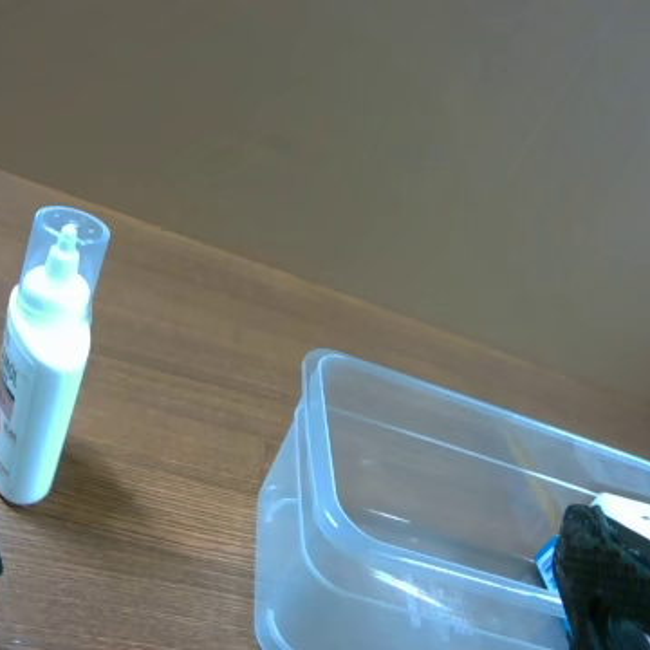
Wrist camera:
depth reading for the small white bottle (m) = 0.24
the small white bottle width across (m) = 0.03
